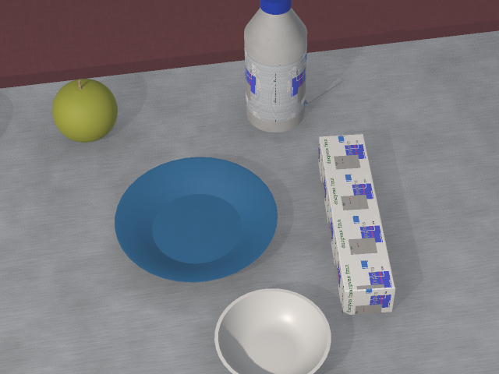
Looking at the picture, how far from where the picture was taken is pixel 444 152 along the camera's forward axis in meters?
0.97

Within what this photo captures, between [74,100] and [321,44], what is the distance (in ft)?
4.85

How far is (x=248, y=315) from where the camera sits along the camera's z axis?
0.83m

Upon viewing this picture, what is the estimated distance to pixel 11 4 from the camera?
2.49 m

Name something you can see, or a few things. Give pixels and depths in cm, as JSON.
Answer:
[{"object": "bottle", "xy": [275, 67], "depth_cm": 92.9}, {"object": "plate", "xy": [196, 219], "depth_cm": 91.6}]

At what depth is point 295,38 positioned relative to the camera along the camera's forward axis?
0.92m

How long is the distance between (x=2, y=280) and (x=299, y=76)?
33.9cm

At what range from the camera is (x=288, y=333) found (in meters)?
0.83

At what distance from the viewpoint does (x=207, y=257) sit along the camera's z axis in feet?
2.90

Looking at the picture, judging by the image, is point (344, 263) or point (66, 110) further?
point (66, 110)

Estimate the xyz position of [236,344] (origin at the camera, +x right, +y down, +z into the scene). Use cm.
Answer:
(-1.1, 13.2, 82.0)

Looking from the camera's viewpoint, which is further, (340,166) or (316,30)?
(316,30)

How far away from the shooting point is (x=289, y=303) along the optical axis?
83.2cm

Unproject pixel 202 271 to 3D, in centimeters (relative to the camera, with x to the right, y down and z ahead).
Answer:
(-4.2, 7.5, 86.4)

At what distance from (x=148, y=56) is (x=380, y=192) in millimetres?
1488

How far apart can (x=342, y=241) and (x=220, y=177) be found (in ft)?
0.49

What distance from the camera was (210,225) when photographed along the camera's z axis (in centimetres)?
91.0

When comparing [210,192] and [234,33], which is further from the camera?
[234,33]
